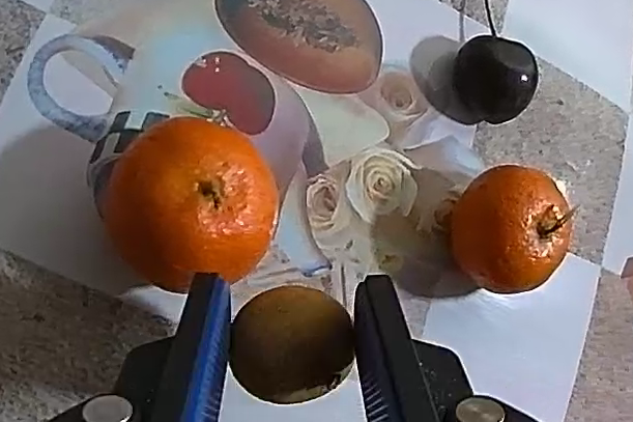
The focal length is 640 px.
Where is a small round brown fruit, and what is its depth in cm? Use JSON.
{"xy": [293, 336], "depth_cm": 11.5}
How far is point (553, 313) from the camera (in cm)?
19.4
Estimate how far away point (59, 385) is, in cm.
14.2
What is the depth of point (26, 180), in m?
0.152
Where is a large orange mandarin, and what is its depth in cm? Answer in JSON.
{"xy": [190, 200], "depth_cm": 13.1}
